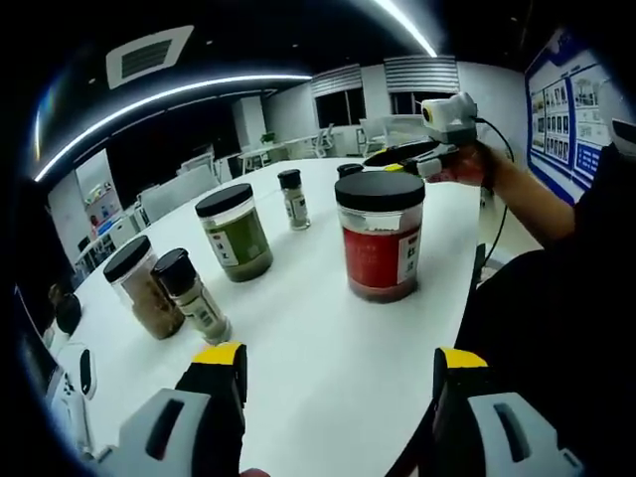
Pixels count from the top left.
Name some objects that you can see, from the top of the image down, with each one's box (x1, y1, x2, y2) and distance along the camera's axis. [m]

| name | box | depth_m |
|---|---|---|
| window blind | [311, 65, 363, 97] | 3.570 |
| white office chair | [360, 118, 386, 157] | 2.241 |
| white office chair | [323, 123, 335, 151] | 3.847 |
| white office chair | [312, 129, 326, 158] | 3.546 |
| green potted plant | [260, 132, 275, 144] | 3.862 |
| small spice bottle | [337, 163, 364, 179] | 0.294 |
| small spice bottle | [278, 169, 310, 231] | 0.327 |
| red jar | [335, 171, 425, 302] | 0.160 |
| green jar | [195, 184, 273, 282] | 0.229 |
| small spice bottle | [151, 248, 232, 345] | 0.141 |

